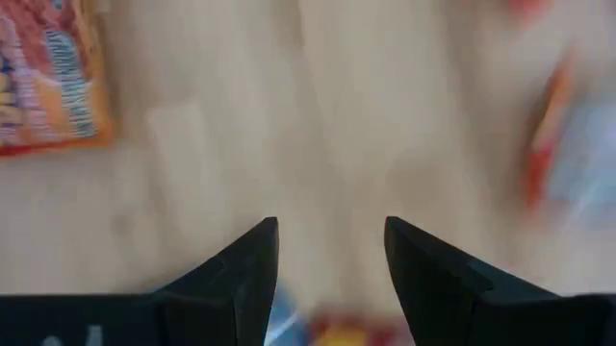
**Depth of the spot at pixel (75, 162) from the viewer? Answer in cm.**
Roughly 24.3 cm from the viewpoint.

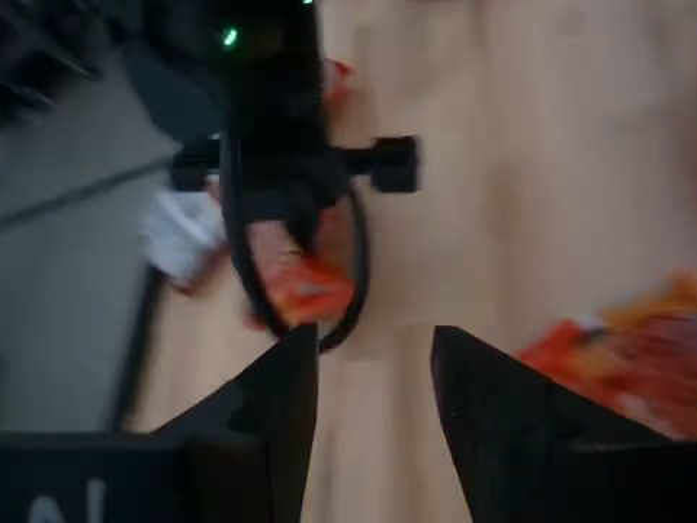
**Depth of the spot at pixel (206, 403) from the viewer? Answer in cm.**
Roughly 6.7 cm from the viewpoint.

